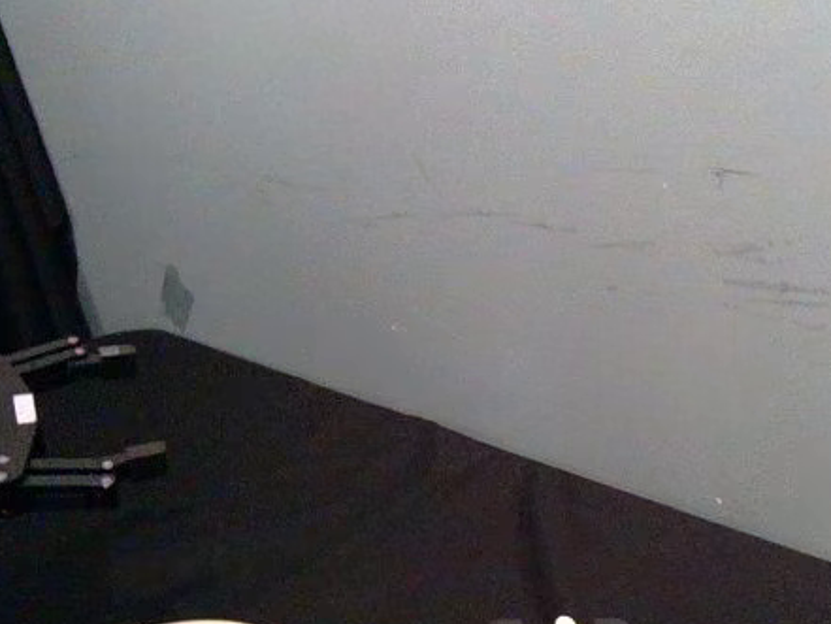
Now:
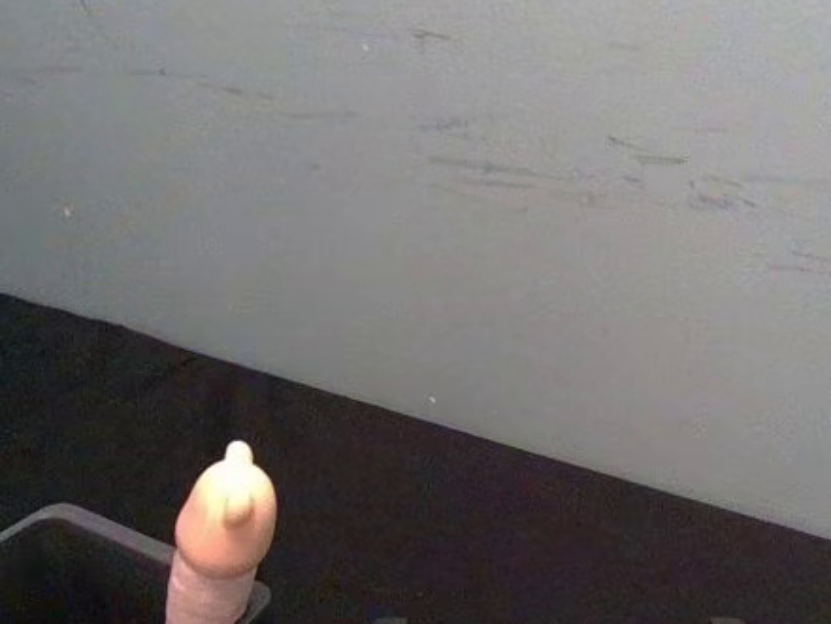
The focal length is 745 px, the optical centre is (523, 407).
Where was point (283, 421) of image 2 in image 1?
[581, 520]
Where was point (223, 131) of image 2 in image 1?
[530, 259]
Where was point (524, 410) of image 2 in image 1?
[817, 516]
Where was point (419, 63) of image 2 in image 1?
[717, 196]
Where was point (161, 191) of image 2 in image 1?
[472, 310]
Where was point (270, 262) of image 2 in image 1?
[567, 371]
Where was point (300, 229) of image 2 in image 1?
[596, 342]
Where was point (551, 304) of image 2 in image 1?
out of view
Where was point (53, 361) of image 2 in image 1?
[384, 457]
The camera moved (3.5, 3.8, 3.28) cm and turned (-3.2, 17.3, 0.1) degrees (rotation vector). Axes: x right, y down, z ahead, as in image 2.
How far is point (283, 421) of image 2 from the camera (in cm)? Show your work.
In image 1: (581, 520)
Lens distortion: small
Corrected for the turn = (581, 520) rotated by (3.2, -17.3, -0.1) degrees = (354, 480)
Shift in x = 354 - 283 = 71 px
Pixels from centre = 354 - 523 = -169 px
Depth = (focal length · move right - pixels from centre · move ahead) / shift = (745 · 3.5 - (-169) · 3.28) / 71 = (2607.5 - (-554.32)) / 71 = 3161.82 / 71 = 44.5 cm
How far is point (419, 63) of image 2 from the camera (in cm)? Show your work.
In image 1: (717, 196)
Lens distortion: small
Corrected for the turn = (717, 196) rotated by (3.2, -17.3, -0.1) degrees = (489, 157)
Shift in y = 157 - 63 = 94 px
Pixels from centre = 157 - 407 = -250 px
Depth = (focal length · move down - pixels from centre · move ahead) / shift = (745 · 3.8 - (-250) · 3.28) / 94 = (2831 - (-820)) / 94 = 3651 / 94 = 38.8 cm
